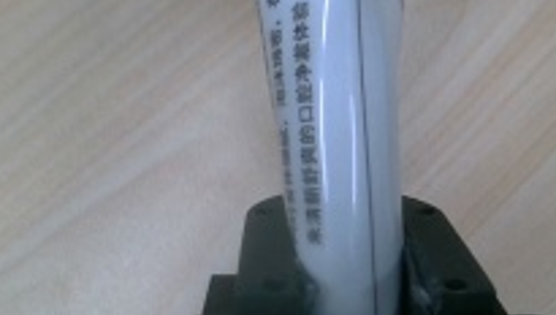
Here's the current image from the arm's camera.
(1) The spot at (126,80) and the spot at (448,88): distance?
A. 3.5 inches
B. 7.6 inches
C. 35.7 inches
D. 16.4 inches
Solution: A. 3.5 inches
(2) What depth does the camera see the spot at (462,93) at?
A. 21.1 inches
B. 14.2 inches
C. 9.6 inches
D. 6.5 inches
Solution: D. 6.5 inches
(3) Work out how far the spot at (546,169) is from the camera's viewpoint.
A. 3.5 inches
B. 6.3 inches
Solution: B. 6.3 inches
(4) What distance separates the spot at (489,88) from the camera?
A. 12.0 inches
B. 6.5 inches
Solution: B. 6.5 inches
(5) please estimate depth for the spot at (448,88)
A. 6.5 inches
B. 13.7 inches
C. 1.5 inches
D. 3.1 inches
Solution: A. 6.5 inches
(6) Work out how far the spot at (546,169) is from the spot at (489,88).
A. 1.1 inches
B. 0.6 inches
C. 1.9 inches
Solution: A. 1.1 inches
